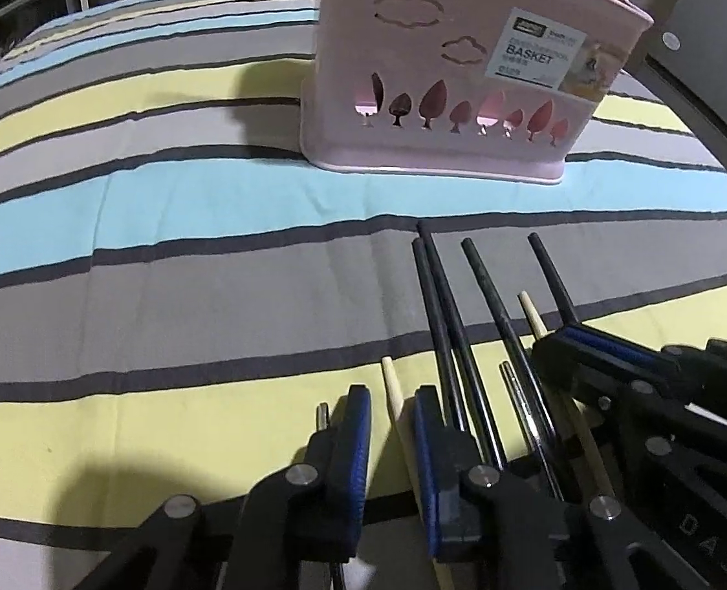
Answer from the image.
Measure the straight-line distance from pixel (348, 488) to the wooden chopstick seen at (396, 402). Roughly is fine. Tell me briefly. The wooden chopstick seen at (396, 402) lies at a distance from pixel (348, 488) of about 0.05 meters.
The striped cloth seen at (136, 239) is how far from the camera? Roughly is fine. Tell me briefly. The z-distance from the camera to the striped cloth seen at (136, 239) is 0.14 meters.
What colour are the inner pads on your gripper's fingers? Blue
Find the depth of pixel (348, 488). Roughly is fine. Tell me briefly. Pixel (348, 488) appears at a camera distance of 0.07 meters.
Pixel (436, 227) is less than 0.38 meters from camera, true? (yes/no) yes
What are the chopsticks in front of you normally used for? They are used for picking up and eating food.
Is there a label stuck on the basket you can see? Yes, there is.
